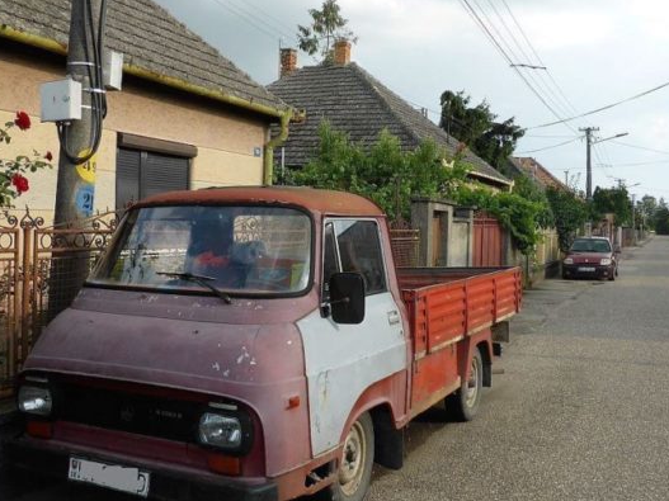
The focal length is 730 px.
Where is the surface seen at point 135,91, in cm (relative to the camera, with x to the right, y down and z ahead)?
(-229, -183, 842)

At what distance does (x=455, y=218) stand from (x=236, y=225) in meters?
11.1

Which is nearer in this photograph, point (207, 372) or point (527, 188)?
point (207, 372)

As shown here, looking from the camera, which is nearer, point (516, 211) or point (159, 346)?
point (159, 346)

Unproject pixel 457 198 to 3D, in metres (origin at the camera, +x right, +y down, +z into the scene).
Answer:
(2.99, -1.26, 17.55)

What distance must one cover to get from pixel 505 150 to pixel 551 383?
29841mm

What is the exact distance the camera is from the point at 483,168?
26.8m

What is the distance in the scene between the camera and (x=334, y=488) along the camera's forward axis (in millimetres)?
4120

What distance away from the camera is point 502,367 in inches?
368

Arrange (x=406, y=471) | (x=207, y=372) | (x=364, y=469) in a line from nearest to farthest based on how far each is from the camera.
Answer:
(x=207, y=372)
(x=364, y=469)
(x=406, y=471)

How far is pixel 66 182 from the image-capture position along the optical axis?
18.1 ft

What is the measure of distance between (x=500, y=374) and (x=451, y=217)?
5.69 m

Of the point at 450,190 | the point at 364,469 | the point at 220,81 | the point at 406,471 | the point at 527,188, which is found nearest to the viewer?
the point at 364,469

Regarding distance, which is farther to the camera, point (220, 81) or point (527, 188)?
point (527, 188)

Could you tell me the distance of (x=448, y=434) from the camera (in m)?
6.20

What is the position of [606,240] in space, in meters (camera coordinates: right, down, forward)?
(10.07, -0.38, 26.69)

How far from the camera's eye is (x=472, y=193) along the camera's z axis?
18740mm

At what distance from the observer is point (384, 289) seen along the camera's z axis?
4.81 m

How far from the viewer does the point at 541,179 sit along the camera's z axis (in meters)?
70.0

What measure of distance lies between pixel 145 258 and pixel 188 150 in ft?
16.3

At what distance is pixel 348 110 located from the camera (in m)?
22.6

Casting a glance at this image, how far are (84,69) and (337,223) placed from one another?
2423mm

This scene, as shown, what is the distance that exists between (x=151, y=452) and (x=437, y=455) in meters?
2.63
